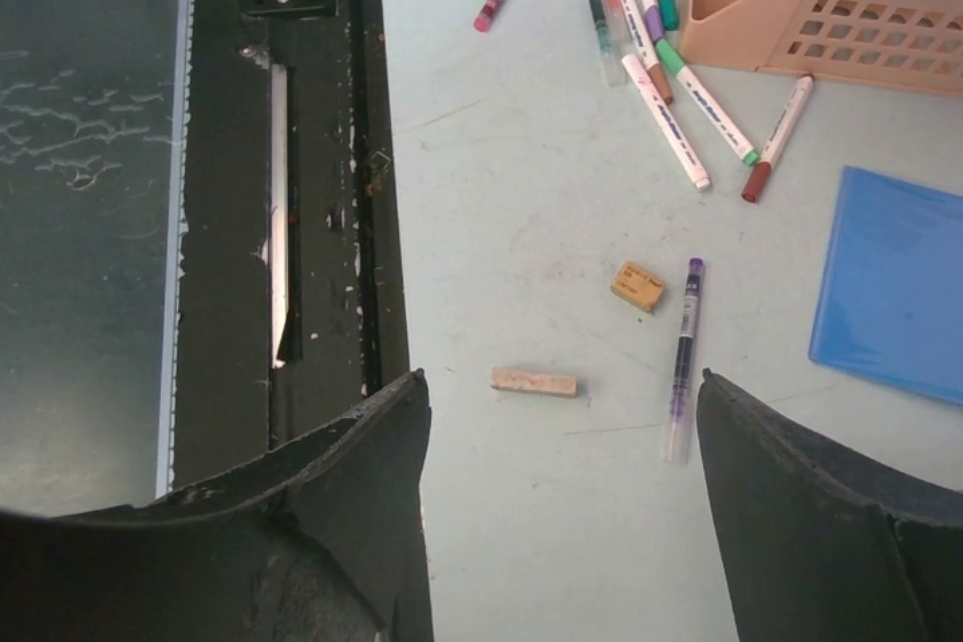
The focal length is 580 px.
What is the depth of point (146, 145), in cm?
40.9
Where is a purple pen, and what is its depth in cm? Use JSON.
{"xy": [683, 350], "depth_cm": 38.6}
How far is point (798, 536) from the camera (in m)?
0.085
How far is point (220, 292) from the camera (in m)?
0.383
